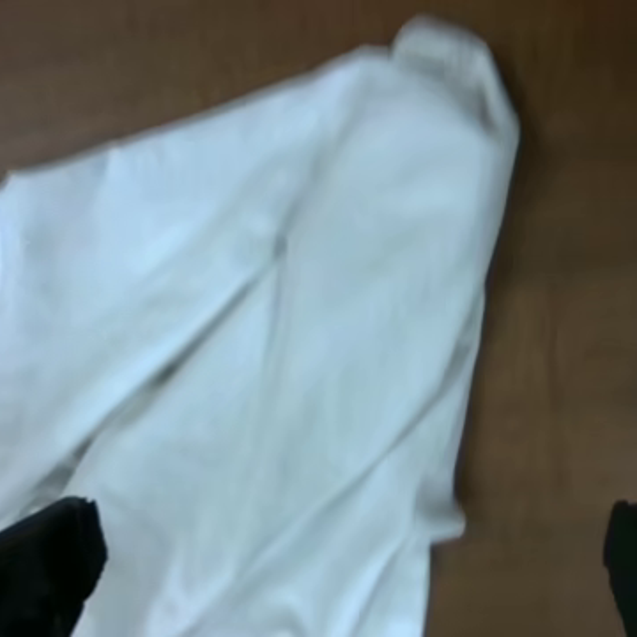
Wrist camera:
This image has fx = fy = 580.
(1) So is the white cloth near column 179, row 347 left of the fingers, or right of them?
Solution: Left
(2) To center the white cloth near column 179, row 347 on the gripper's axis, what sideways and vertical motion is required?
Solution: 0.084 m left, 0.056 m down
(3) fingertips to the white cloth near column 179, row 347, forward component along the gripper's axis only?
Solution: 0.170 m
